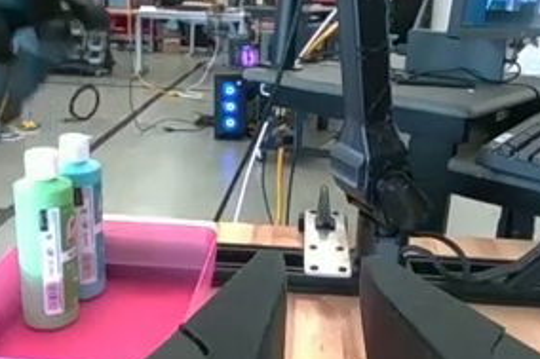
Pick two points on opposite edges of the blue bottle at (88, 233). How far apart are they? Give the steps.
Physical size ~ 16.3 cm
Endpoints: (77, 134), (95, 296)
Apparent size = sqrt((95 - 77)**2 + (296 - 134)**2) = 163 px
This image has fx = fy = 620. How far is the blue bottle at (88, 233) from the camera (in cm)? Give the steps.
Depth = focal length * physical size / apparent size = 620 * 16.3 / 163 = 62.0 cm
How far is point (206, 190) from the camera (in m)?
3.311
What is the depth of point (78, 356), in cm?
52.5
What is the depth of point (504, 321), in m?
0.612
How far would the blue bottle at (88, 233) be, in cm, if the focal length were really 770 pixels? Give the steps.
Depth = focal length * physical size / apparent size = 770 * 16.3 / 163 = 77.0 cm
